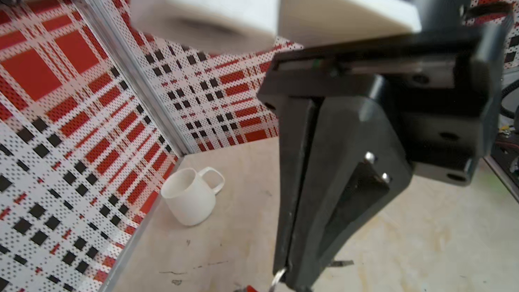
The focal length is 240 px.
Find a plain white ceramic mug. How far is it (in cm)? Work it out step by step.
Pixel: (187, 193)
Opposite edges: (175, 172), (212, 209)
Apparent span = √((212 - 175)² + (209 - 172)²) = 52 px
Actual span ≈ 11.1 cm
Depth = focal length × actual span / apparent span = 240 × 11.1 / 52 = 51.2 cm
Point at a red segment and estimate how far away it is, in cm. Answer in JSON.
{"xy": [70, 42], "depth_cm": 50.8}
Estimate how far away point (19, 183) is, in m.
0.41
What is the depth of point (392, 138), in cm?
10.0
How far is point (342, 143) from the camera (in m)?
0.09
